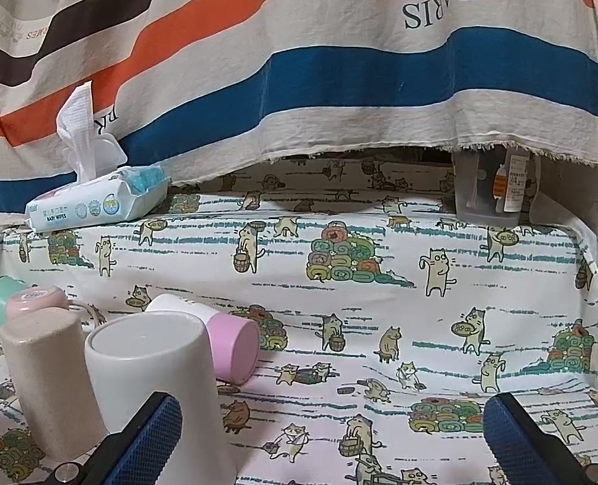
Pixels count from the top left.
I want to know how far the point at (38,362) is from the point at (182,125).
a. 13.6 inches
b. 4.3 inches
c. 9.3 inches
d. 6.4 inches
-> a
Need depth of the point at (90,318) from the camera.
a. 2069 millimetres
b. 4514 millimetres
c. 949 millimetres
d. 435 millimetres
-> d
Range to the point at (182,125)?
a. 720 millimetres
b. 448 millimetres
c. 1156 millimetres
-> b
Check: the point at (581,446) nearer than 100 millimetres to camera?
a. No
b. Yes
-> a
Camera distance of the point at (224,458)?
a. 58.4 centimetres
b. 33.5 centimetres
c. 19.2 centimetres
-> c
